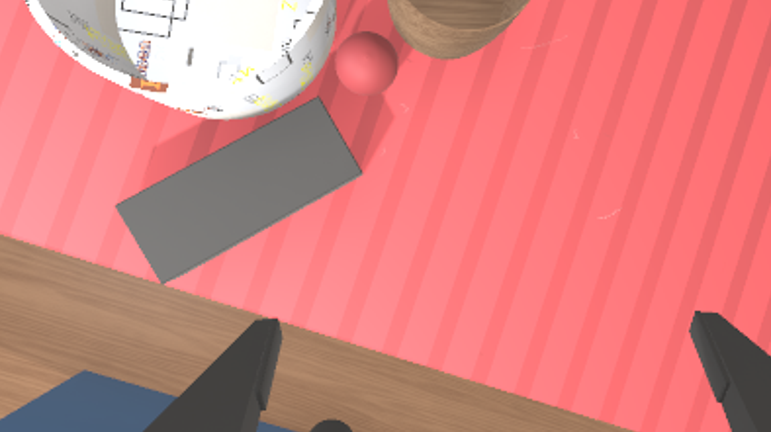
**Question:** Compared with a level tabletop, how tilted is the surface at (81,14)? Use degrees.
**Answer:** 89 deg

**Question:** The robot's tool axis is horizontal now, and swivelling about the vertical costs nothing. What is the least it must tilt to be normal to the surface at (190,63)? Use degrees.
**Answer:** 90 deg

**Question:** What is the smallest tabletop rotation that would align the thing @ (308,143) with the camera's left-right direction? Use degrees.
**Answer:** 30 deg

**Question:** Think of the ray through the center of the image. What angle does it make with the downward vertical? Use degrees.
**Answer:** 2 deg

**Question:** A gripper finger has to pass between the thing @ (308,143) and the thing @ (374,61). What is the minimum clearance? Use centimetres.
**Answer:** 1.5 cm

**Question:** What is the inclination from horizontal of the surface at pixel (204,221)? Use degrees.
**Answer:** 0 deg

